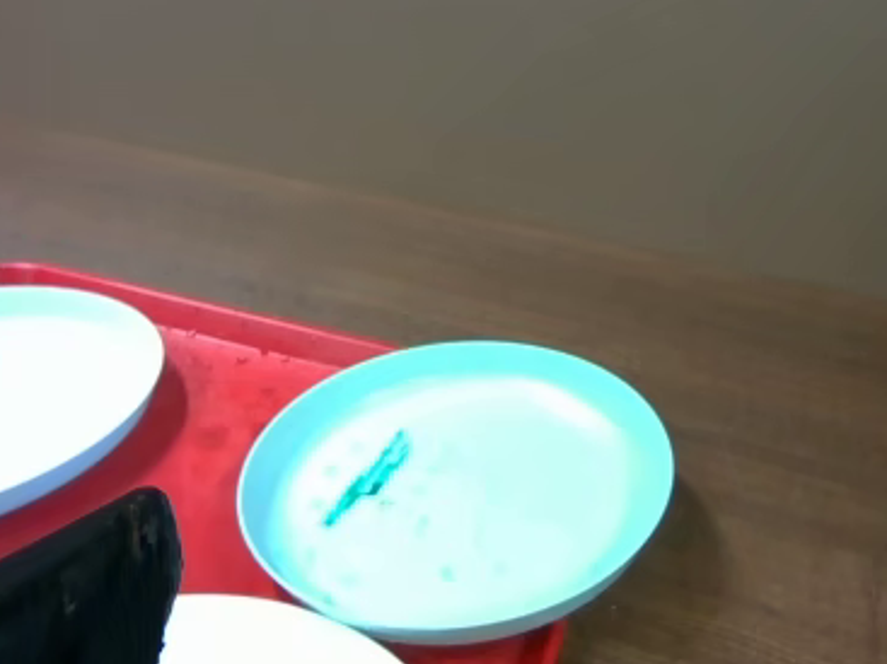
(1) how much left or right till im lined up with the top plate at (x=453, y=498)
(in centimeters) Use signs: + is left.
Solution: +4.6
(2) How far ahead, along the approach direction, is the top plate at (x=453, y=498) from the gripper fingers? (in centimeters)
Solution: 19.2
